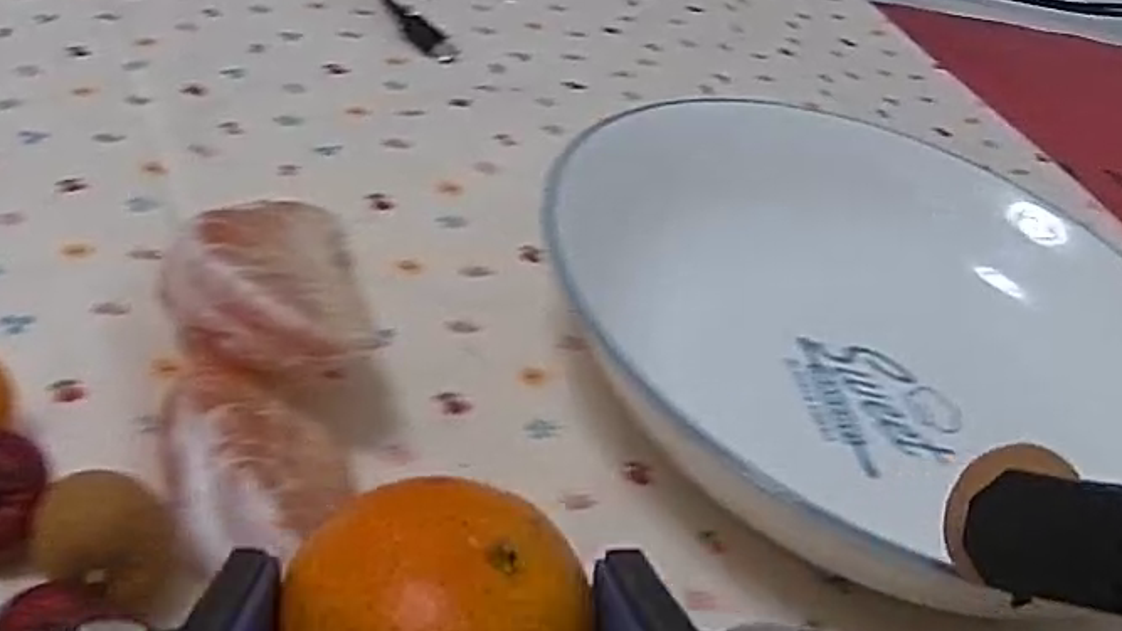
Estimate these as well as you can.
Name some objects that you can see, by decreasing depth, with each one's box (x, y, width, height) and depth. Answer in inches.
- peeled citrus segment: [160, 200, 222, 177]; 10.0 in
- peeled citrus segment: [160, 360, 193, 214]; 9.1 in
- brown round fruit: [30, 469, 147, 145]; 8.2 in

